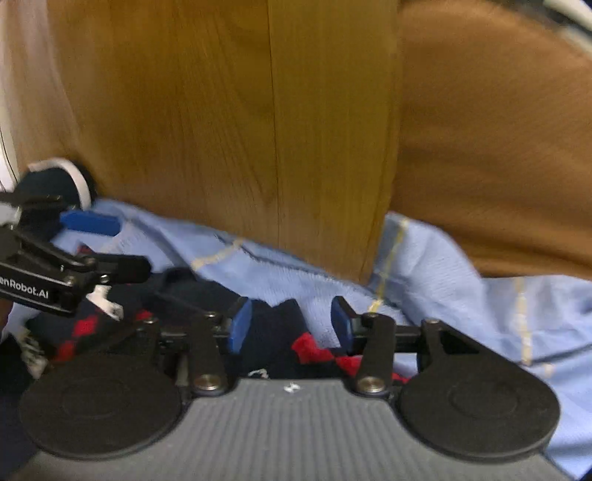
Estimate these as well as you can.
the brown cushion near (x=500, y=148) distance from viewpoint: 13.1 cm.
distance from camera to pixel (x=433, y=243): 16.4 cm.
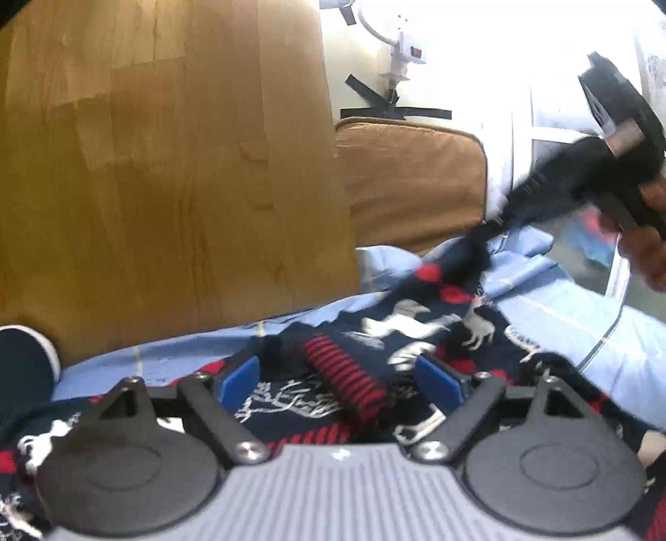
the pale blue bed sheet near (x=553, y=308) distance from viewpoint: 32.5 cm.
distance from camera to pixel (x=430, y=383): 11.9 cm.
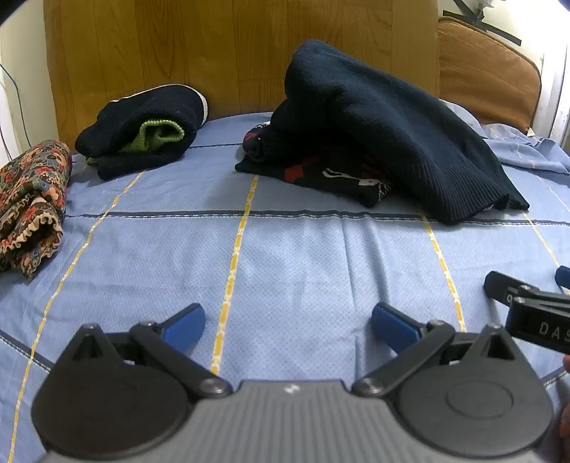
the blue checked bedsheet near (x=292, y=257) distance from viewpoint: 18.4 cm.
distance from camera to the wooden headboard near (x=213, y=50): 36.7 cm.
